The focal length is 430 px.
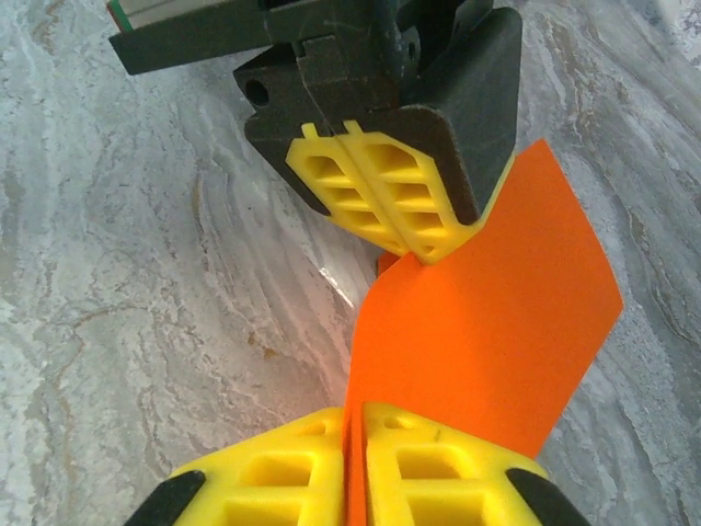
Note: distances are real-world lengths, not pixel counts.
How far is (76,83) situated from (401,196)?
0.470 feet

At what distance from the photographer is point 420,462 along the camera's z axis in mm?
71

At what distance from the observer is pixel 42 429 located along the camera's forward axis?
11.4cm

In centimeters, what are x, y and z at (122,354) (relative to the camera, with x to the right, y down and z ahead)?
(-7.0, 2.8, 12.9)

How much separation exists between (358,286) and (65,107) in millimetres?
129

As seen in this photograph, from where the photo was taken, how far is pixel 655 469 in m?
0.184

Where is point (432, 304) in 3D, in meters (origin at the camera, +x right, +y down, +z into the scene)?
(0.024, 0.012, 0.129)

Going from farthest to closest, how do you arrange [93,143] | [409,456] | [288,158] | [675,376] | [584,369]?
[675,376]
[584,369]
[93,143]
[288,158]
[409,456]

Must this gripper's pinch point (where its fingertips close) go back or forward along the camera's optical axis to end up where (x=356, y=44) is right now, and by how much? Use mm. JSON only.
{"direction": "back", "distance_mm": 24}

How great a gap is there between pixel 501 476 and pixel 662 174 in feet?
1.089

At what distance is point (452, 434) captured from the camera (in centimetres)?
7.5

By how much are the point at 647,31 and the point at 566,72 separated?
0.654 ft

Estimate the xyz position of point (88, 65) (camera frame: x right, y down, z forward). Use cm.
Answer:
(-10.6, -7.9, 17.0)

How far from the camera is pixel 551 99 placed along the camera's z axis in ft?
0.971

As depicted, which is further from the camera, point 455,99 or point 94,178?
point 94,178

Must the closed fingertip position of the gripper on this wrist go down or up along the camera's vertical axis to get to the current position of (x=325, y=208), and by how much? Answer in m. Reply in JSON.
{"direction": "up", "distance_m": 0.051}

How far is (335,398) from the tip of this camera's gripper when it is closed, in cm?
5.6

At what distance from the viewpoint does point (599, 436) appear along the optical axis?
0.181 m

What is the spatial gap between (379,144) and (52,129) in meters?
0.133

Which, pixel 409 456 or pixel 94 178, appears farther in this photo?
pixel 94 178

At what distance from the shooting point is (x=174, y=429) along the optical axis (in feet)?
0.410

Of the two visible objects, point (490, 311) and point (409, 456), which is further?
point (490, 311)

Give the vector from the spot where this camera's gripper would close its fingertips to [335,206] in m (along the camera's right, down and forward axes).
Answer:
(-0.006, -0.051, 0.027)

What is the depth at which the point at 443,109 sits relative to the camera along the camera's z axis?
7.5 centimetres

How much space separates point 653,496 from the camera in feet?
0.581

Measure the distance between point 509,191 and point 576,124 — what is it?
0.511 ft

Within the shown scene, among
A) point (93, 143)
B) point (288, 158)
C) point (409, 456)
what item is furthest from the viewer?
point (93, 143)
